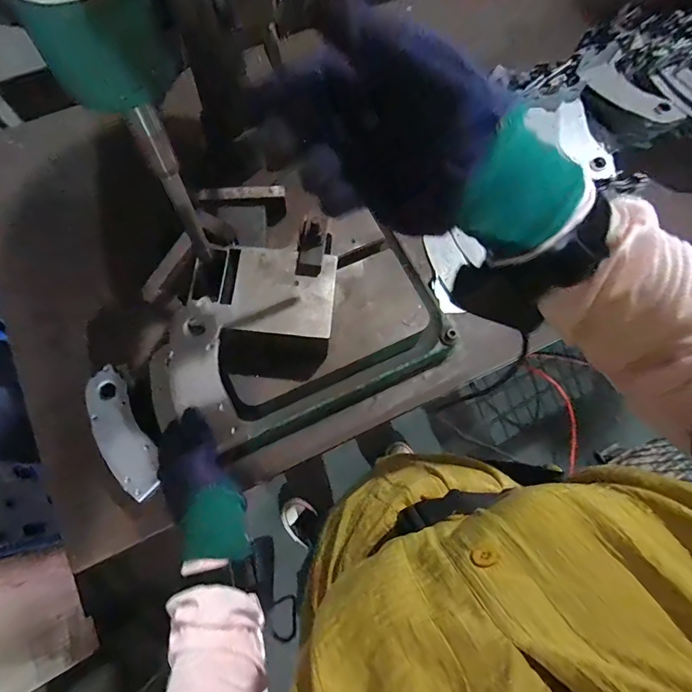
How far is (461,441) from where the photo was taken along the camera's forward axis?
1.329 meters

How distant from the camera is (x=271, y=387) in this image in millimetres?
573

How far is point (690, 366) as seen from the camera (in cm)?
29.7

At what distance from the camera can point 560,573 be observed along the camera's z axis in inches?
8.37

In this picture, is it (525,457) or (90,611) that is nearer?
(90,611)

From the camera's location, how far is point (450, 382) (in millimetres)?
665

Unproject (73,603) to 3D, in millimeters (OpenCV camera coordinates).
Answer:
(-655, 618, 963)

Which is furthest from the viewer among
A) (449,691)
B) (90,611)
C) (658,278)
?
(90,611)

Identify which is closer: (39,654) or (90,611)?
(39,654)

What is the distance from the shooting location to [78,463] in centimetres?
57.1

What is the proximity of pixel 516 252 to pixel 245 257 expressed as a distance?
1.194 feet

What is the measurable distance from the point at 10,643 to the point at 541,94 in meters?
1.436

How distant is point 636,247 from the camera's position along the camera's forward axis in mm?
262

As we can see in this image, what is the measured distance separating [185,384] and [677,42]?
3.172ft

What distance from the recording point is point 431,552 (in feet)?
0.853

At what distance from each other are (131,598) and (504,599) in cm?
124.1

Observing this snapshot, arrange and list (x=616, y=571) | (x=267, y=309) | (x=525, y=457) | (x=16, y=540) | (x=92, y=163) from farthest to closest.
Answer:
1. (x=525, y=457)
2. (x=92, y=163)
3. (x=16, y=540)
4. (x=267, y=309)
5. (x=616, y=571)

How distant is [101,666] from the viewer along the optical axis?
3.432ft

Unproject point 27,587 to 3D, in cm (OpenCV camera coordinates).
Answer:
(-69.6, 52.6, 86.8)

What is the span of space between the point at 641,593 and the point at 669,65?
89.1 centimetres

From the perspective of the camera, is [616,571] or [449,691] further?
[616,571]

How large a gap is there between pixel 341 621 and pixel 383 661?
3.5 cm

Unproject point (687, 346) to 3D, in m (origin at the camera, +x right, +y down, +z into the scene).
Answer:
(0.222, 0.000, 0.291)
